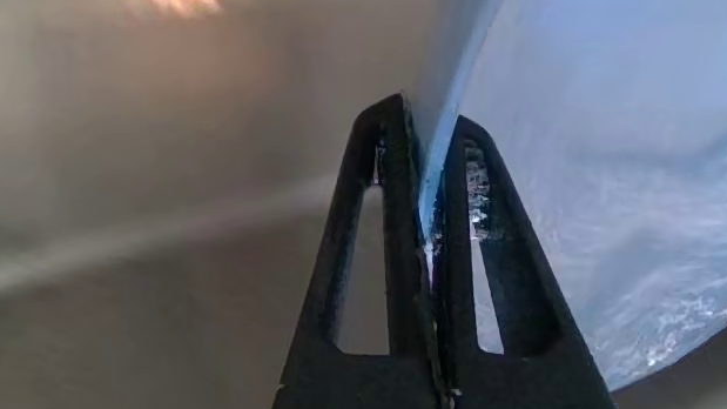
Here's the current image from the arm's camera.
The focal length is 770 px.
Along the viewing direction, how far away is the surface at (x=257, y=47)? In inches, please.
14.3 in
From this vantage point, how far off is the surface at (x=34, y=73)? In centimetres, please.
32.2 cm
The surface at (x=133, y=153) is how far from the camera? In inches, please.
14.2 in
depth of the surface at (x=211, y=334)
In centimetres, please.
35.4 cm
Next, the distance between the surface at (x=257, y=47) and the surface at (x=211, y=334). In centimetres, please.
13.7 cm
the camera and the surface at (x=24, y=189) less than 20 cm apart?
no
